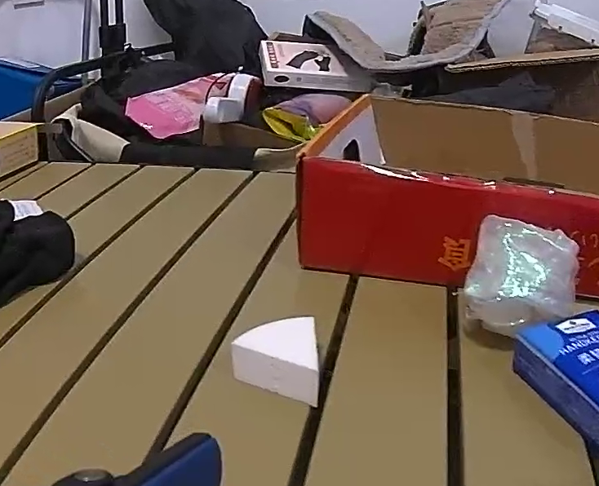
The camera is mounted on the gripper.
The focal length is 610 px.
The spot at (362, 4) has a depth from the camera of forty-one inches.
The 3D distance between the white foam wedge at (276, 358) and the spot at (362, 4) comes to thirty-seven inches.
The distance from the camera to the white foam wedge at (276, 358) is ten inches.
